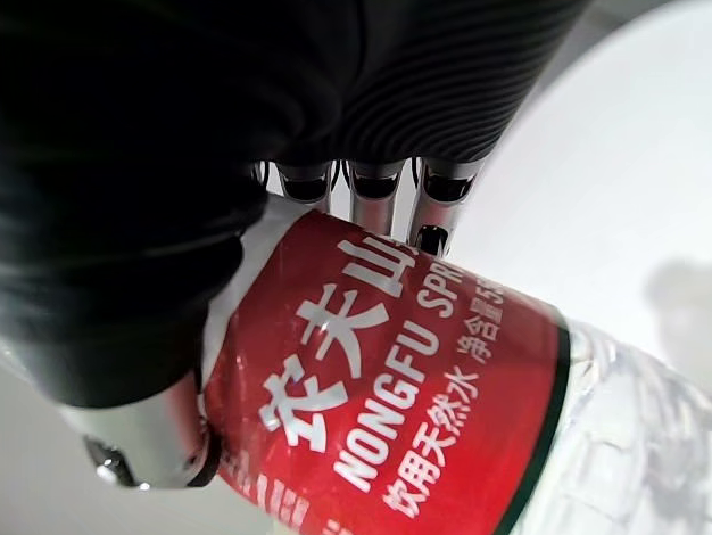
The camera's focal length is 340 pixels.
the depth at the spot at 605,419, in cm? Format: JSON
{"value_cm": 7.5}
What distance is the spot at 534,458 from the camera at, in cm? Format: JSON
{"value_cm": 7.1}
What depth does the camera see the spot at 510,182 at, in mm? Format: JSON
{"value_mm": 449}
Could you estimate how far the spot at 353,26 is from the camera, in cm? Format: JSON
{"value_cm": 4.4}
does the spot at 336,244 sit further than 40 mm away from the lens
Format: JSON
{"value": true}
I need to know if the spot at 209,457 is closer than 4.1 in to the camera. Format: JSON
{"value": true}
